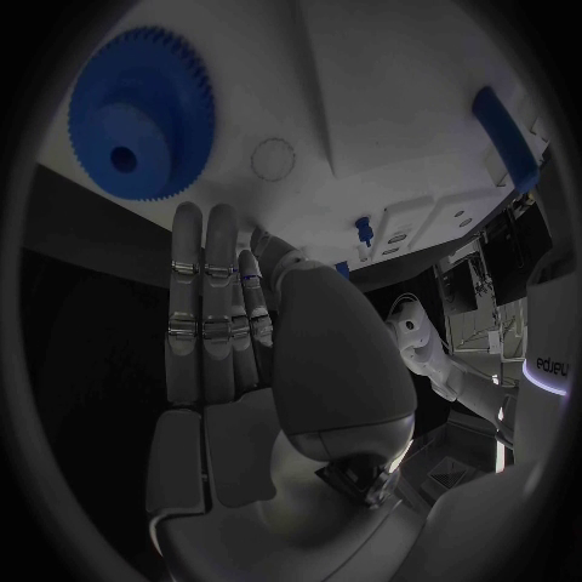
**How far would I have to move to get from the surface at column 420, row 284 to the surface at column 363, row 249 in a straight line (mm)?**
Looks like 1381 millimetres.

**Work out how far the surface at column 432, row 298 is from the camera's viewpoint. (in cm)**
The surface at column 432, row 298 sits about 104.2 centimetres away.

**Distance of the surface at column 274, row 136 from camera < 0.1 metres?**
Yes.

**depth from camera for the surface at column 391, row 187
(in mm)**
It's 101 millimetres away.

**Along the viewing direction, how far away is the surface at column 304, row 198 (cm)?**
About 10.4 centimetres from the camera.

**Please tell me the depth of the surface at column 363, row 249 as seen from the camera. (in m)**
It's roughly 0.188 metres from the lens.

